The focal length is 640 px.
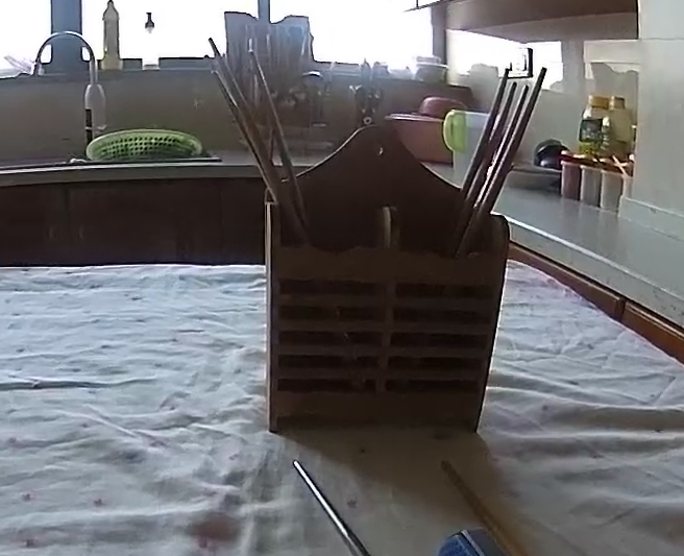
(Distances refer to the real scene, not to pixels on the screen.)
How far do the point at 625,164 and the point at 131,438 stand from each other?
3.588 ft

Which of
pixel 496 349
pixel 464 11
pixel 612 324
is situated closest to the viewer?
pixel 496 349

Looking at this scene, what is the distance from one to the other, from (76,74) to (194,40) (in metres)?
0.446

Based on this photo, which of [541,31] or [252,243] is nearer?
[252,243]

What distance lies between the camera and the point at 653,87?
3.334 feet

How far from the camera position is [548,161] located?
1.553 metres

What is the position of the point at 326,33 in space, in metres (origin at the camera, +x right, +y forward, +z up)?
(-0.017, 2.152, 0.851)

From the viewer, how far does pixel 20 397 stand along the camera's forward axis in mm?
390

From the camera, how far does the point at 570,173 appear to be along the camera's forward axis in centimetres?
130.8

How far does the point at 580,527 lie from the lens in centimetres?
31.2

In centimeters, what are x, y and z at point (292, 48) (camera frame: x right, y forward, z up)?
(-11.5, 177.0, 65.8)

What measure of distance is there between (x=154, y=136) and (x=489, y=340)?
1.276 meters

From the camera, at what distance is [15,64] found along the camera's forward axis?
172.6 centimetres

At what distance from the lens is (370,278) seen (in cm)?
37.5

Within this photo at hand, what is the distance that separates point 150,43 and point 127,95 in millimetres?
226

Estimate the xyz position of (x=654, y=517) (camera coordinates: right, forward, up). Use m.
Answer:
(0.188, 0.321, -0.126)

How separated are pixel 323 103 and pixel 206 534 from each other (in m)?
1.706

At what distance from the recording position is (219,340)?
0.525 metres

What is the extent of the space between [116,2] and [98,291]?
1471 millimetres

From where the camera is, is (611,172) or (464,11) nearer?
(611,172)

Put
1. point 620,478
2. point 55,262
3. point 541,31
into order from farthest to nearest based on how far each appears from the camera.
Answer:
point 541,31
point 55,262
point 620,478

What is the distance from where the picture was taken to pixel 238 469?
1.108ft
